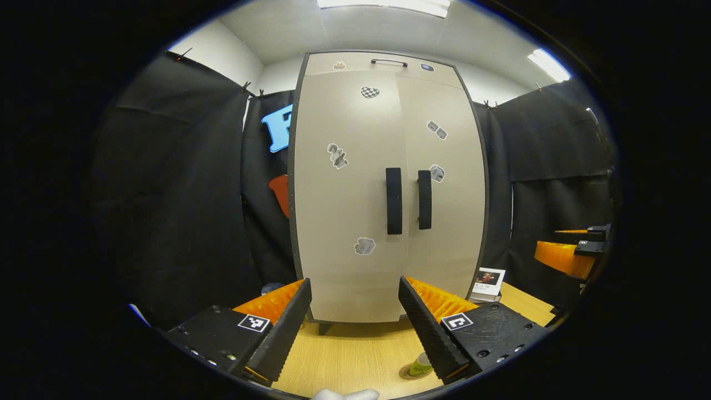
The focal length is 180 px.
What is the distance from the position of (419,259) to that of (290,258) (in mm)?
831

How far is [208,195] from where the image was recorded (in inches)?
23.76

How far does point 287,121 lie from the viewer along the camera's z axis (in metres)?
0.89

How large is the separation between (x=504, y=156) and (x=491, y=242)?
72.1cm

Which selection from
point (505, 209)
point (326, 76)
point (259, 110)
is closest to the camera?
point (326, 76)

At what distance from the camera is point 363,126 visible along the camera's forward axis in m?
0.37

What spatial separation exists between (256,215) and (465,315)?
1056 mm

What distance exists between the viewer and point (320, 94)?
35.5cm

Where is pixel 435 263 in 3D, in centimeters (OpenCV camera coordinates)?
(19.4, 17.3, 40.6)

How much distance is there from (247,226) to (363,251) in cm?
83.5

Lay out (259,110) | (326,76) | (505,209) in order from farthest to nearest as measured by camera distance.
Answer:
(505,209) > (259,110) > (326,76)

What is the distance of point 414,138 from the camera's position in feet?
1.23

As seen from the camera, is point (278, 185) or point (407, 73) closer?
point (407, 73)

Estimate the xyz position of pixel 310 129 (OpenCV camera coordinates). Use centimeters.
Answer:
(-11.0, -18.8, 36.2)

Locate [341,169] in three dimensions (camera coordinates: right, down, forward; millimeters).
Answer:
(-37, -81, 370)

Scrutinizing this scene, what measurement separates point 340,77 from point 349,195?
1.161 ft

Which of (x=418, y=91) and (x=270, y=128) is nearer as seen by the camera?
(x=418, y=91)

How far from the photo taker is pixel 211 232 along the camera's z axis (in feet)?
2.02

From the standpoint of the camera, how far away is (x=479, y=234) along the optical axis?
0.41m

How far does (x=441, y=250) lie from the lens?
1.325ft

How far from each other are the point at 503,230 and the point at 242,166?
1777 mm

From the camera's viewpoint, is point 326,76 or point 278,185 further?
point 278,185

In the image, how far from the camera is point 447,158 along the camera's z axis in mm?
384
